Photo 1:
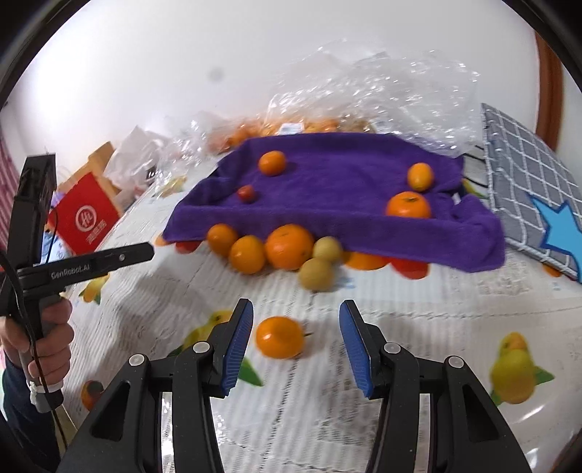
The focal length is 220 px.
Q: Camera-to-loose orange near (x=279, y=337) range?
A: around 13.2 centimeters
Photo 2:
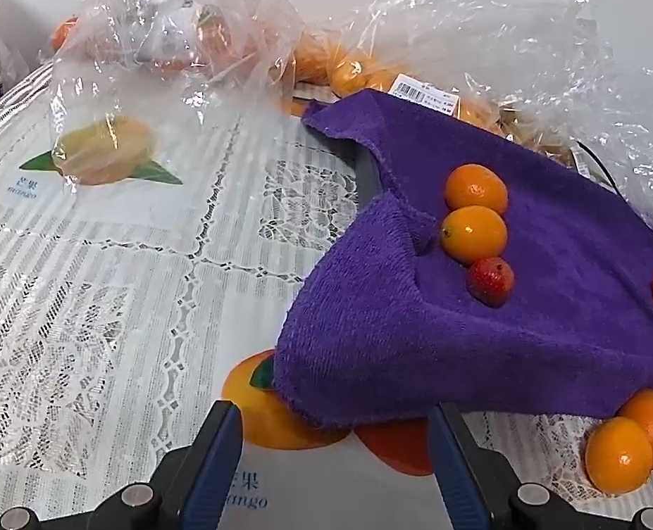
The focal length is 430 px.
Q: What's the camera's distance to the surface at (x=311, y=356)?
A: around 13.8 centimeters
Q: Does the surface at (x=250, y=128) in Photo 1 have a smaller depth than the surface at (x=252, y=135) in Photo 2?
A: no
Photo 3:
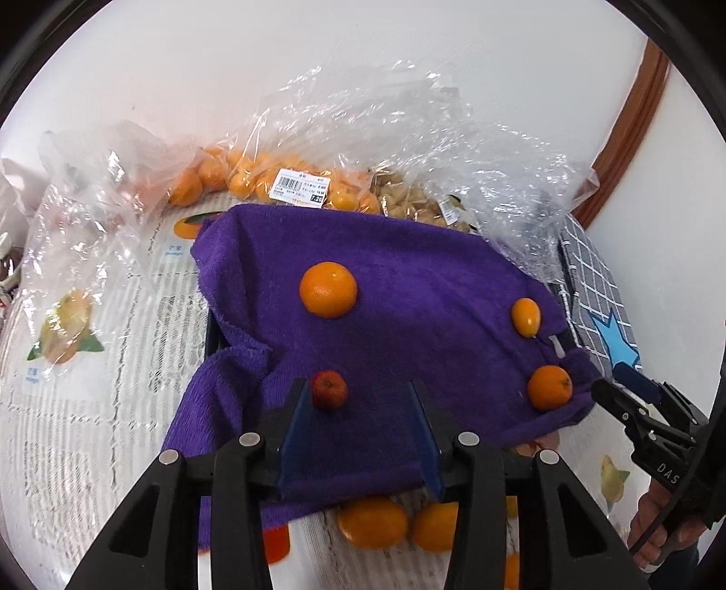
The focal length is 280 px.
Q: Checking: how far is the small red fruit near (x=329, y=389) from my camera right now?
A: around 14.9 centimeters
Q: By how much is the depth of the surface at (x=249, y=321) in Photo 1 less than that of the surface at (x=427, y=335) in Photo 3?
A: 11.1 centimeters
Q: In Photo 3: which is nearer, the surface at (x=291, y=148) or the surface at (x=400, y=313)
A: the surface at (x=400, y=313)
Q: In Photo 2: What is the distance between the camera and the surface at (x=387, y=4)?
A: around 34.6 centimeters
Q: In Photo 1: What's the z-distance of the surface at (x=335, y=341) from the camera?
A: around 14.7 centimeters
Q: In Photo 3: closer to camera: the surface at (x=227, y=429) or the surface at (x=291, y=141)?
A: the surface at (x=227, y=429)
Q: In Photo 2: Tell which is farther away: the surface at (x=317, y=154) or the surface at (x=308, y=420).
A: the surface at (x=317, y=154)
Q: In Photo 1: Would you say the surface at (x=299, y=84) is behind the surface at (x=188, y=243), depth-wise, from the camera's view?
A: yes
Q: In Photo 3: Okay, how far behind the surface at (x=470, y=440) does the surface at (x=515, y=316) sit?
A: around 17.8 centimeters
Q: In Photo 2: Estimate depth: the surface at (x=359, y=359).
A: around 13.7 centimeters
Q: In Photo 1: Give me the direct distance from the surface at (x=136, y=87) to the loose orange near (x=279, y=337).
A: around 84.9 centimeters
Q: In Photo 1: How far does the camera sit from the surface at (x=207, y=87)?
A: around 45.2 centimeters
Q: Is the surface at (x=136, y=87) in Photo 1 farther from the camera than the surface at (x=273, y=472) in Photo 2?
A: yes
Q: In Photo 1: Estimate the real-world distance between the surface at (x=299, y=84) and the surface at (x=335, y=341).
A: around 46.5 centimeters
